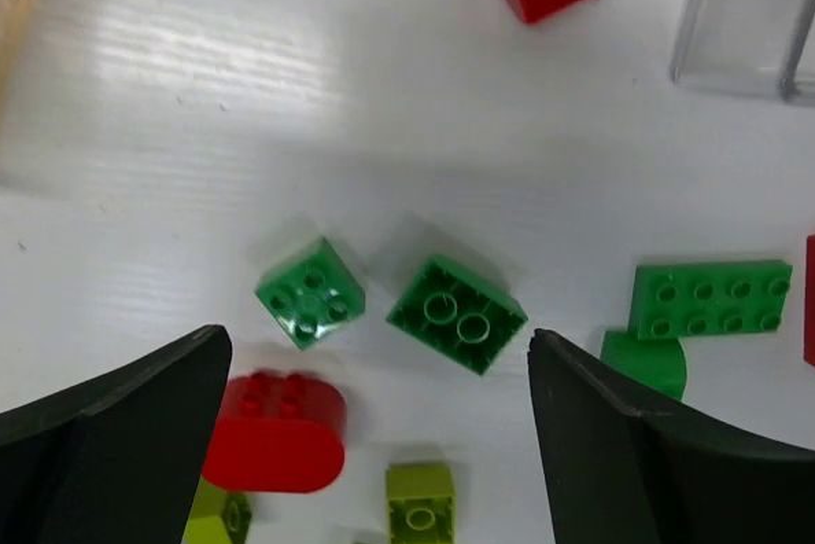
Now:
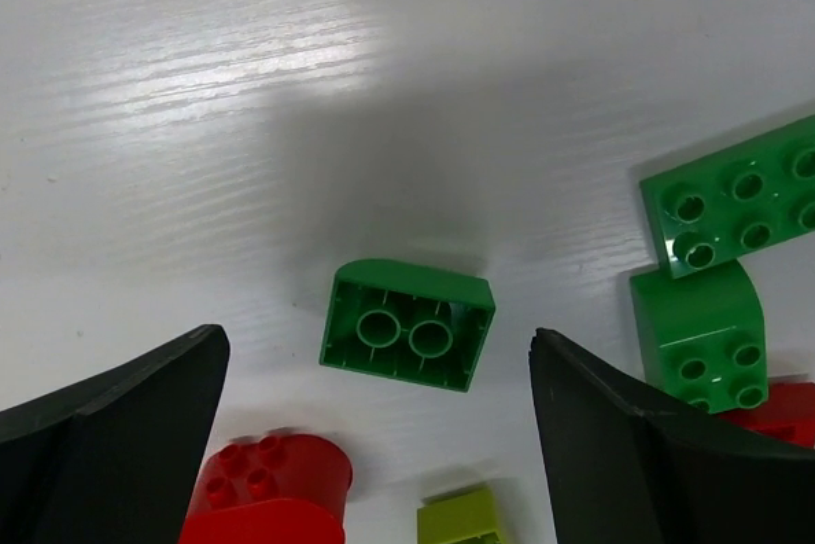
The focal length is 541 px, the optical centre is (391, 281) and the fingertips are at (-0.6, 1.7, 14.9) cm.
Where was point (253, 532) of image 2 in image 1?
[272, 444]
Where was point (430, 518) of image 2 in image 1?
[398, 476]
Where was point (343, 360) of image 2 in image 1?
[404, 324]
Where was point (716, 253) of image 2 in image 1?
[672, 329]
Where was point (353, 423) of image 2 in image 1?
[365, 382]
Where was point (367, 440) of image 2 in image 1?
[366, 401]
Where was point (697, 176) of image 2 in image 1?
[676, 274]
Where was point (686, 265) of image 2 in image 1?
[650, 332]
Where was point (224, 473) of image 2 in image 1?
[257, 390]
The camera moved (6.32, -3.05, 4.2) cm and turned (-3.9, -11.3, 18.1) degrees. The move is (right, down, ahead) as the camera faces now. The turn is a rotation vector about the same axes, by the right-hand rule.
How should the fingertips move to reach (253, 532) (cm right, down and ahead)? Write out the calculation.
Same point in image 1: (272, 444)
Lens distortion: small
With the camera's turn undone = (272, 444) rotated by (3.9, 11.3, -18.1) degrees = (429, 414)
Shift in x = 429 - 253 = 176 px
Pixels from centre = 429 - 391 = 38 px
Depth = (focal length × move right - pixels from centre × move ahead) / shift = (541 × 6.32 - 38 × 4.2) / 176 = (3419.12 - 159.6) / 176 = 3259.52 / 176 = 18.5 cm
Right of the camera = (x - centre x) × depth / focal length = (253 - 391) × 18.5 / 541 = -4.7 cm
Down from the camera = (y - centre y) × depth / focal length = (532 - 281) × 18.5 / 541 = 8.6 cm
From the fingertips = (right, down, depth) - fingertips = (-4.7, 8.6, 18.5) - (-0.6, 1.7, 14.9) = (-4.1, 6.9, 3.6) cm
Would the fingertips close on that exact spot? no
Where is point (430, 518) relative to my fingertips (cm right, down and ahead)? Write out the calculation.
Same point in image 1: (398, 476)
Lens distortion: small
With the camera's turn undone = (398, 476) rotated by (3.9, 11.3, -18.1) degrees = (559, 413)
Shift in x = 559 - 430 = 129 px
Pixels from centre = 559 - 391 = 168 px
Depth = (focal length × move right - pixels from centre × move ahead) / shift = (541 × 6.32 - 168 × 4.2) / 129 = (3419.12 - 705.6) / 129 = 2713.52 / 129 = 21.0 cm
Right of the camera = (x - centre x) × depth / focal length = (430 - 391) × 21.0 / 541 = 1.5 cm
Down from the camera = (y - centre y) × depth / focal length = (518 - 281) × 21.0 / 541 = 9.2 cm
From the fingertips = (right, down, depth) - fingertips = (1.5, 9.2, 21.0) - (-0.6, 1.7, 14.9) = (2.1, 7.5, 6.1) cm
Would the fingertips close on that exact spot? no
